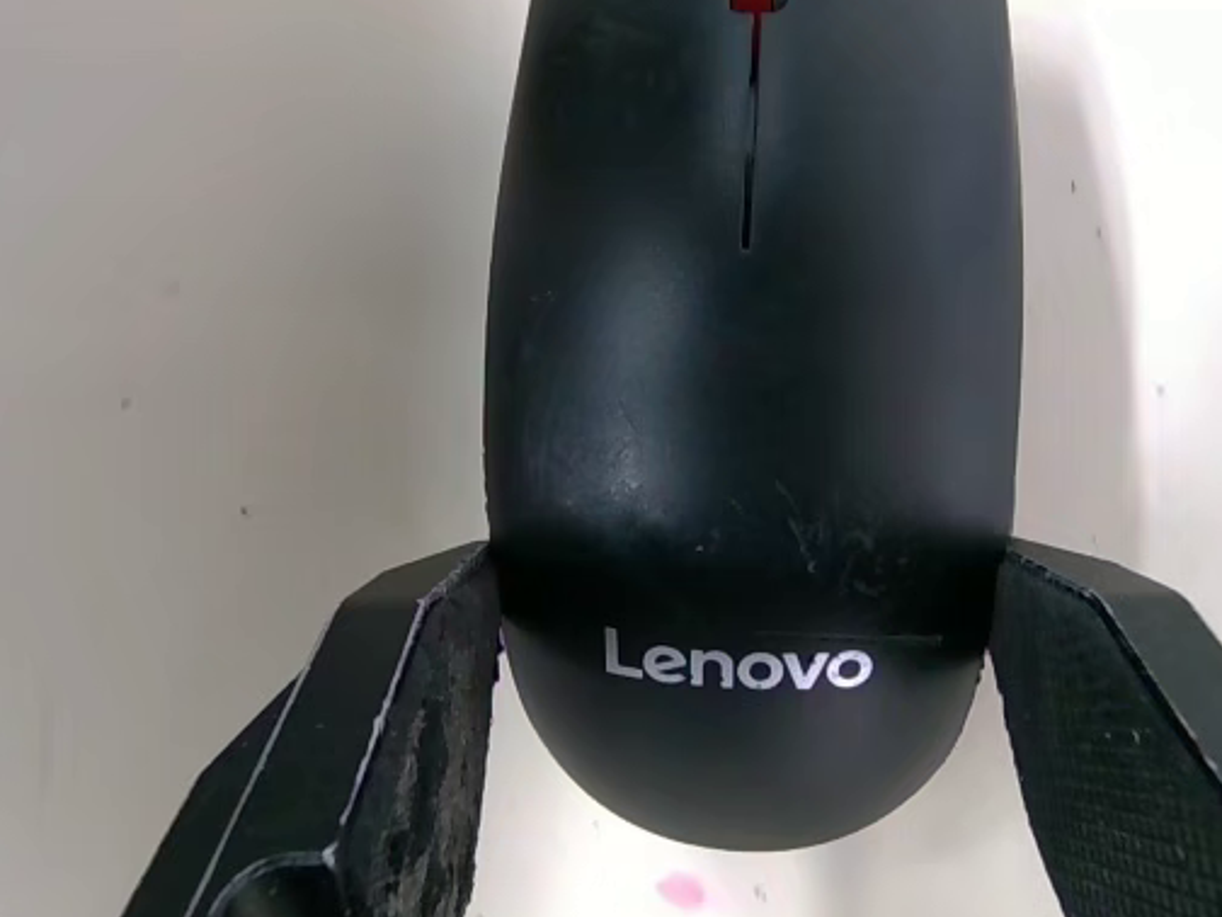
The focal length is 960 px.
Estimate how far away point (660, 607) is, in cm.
9.1
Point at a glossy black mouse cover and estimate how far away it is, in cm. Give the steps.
Pixel: (755, 294)
Endpoints: (752, 15), (752, 847)
Size in the image = 847 - 15 = 832 px
Real size ≈ 8.7 cm
Distance = focal length × real size / size in the image = 960 × 8.7 / 832 = 10.0 cm
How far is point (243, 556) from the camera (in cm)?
12.6
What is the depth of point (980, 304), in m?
0.097
